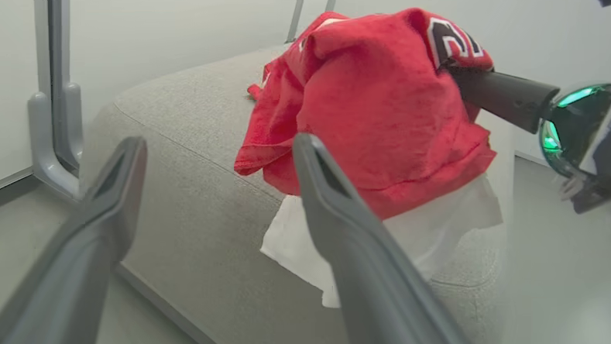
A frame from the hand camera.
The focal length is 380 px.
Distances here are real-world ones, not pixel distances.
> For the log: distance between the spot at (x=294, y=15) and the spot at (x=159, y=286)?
1.325 m
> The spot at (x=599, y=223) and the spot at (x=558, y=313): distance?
0.556 m
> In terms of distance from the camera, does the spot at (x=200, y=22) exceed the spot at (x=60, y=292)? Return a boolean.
True
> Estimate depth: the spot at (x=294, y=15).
1.540 m
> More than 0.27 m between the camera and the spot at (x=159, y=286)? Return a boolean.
True
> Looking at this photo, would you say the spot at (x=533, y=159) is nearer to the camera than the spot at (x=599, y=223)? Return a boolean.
False
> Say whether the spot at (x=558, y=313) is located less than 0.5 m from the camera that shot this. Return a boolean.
False
